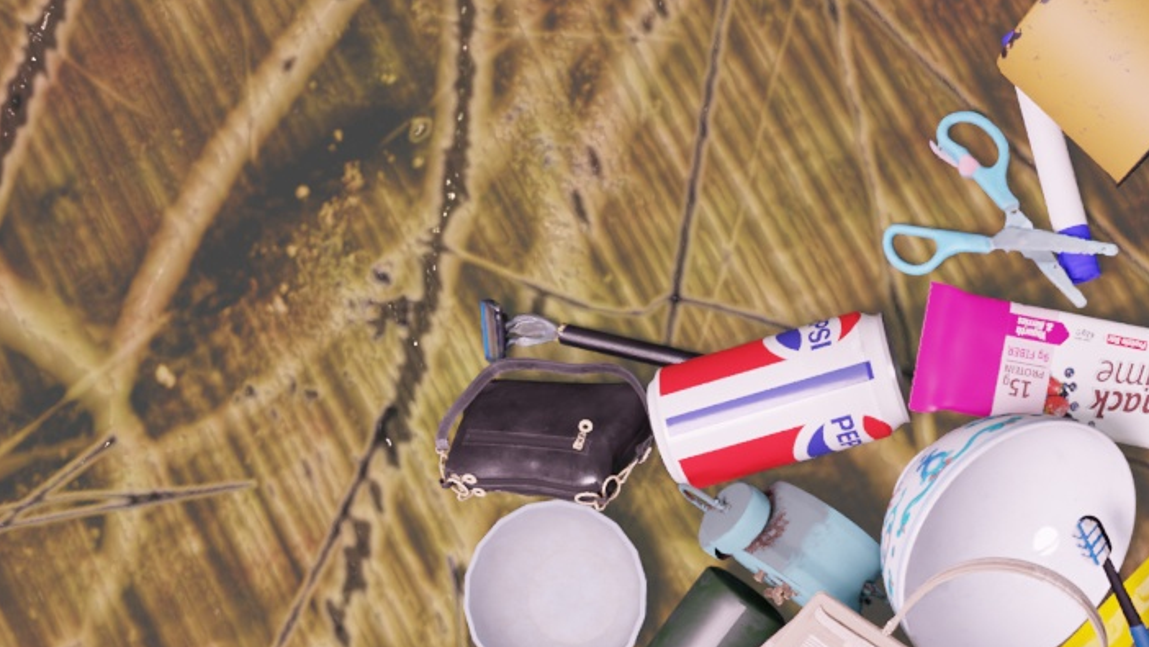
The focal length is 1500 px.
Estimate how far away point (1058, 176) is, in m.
0.815
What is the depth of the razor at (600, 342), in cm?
86.8
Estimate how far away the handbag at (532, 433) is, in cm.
83.5
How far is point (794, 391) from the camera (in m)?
0.785
